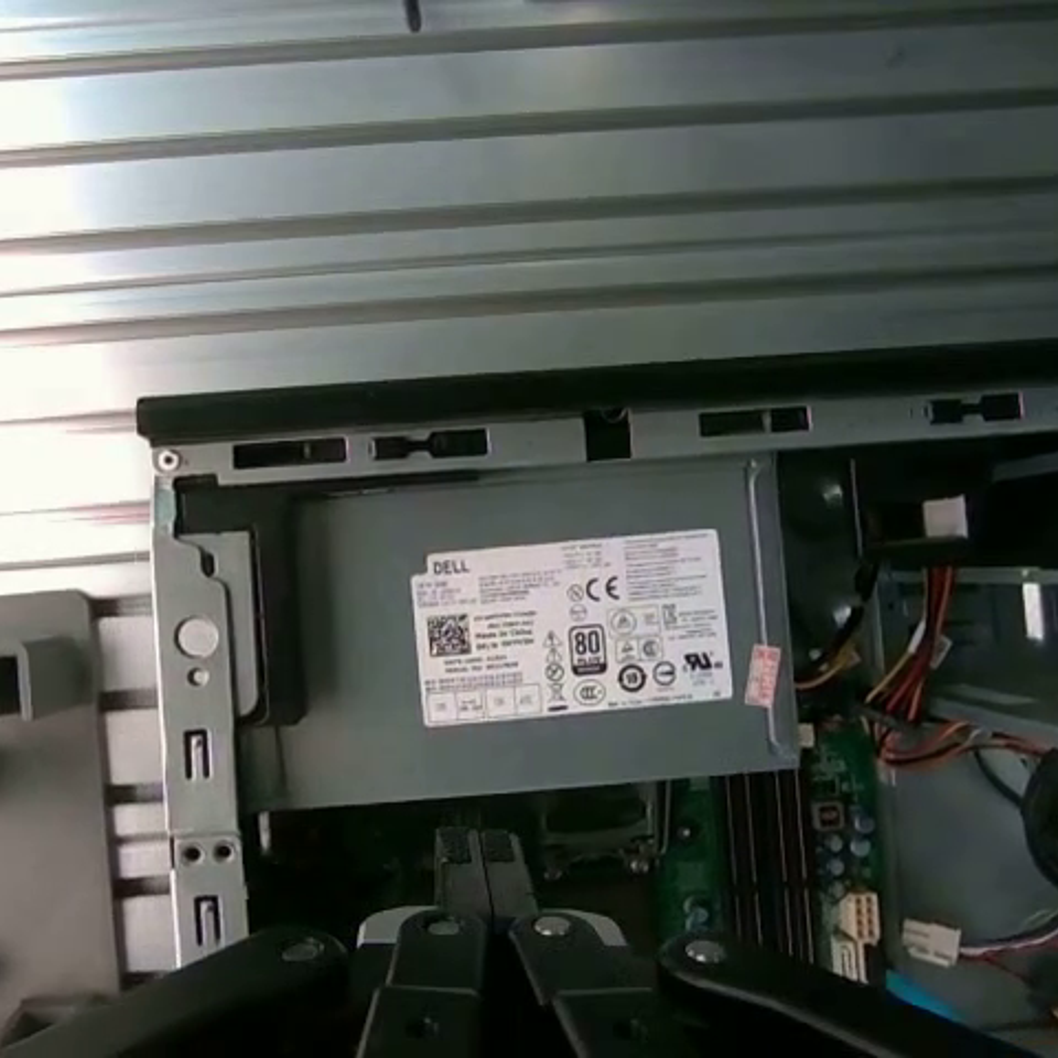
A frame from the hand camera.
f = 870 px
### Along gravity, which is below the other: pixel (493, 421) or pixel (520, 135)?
It's pixel (520, 135).

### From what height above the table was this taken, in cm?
The camera is at 37.3 cm.

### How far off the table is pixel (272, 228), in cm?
It's 0.0 cm up.

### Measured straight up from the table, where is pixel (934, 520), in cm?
Its height is 15.1 cm.

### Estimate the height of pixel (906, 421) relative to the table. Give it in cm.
Its height is 16.6 cm.

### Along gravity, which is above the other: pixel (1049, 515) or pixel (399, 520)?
It's pixel (399, 520).

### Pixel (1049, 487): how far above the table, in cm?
Its height is 10.6 cm.

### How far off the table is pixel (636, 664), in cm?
Its height is 15.6 cm.

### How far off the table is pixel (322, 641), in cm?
Its height is 15.7 cm.

